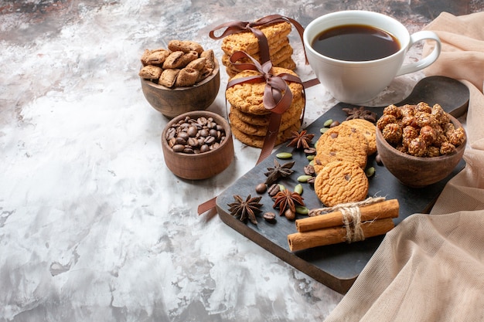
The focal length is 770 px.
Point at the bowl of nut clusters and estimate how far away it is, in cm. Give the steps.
Pixel: (419, 143)
Edges: (376, 128), (461, 157)
Apparent span = sqrt((461 - 376)^2 + (157 - 128)^2) = 90 px
Physical span ≈ 7.9 cm
Depth = focal length * physical span / apparent span = 770 * 7.9 / 90 = 67.6 cm
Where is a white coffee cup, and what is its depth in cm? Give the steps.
Pixel: (363, 72)
Edges: (309, 61), (439, 50)
Apparent span = sqrt((439 - 309)^2 + (61 - 50)^2) = 130 px
Physical span ≈ 13.6 cm
Depth = focal length * physical span / apparent span = 770 * 13.6 / 130 = 80.6 cm
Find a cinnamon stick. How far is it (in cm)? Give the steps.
Pixel: (335, 234)
Edges: (288, 242), (393, 224)
Apparent span = sqrt((393 - 288)^2 + (242 - 224)^2) = 107 px
Physical span ≈ 9.1 cm
Depth = focal length * physical span / apparent span = 770 * 9.1 / 107 = 65.5 cm
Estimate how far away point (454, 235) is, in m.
0.668
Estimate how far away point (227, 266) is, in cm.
68.5
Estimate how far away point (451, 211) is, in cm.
69.5
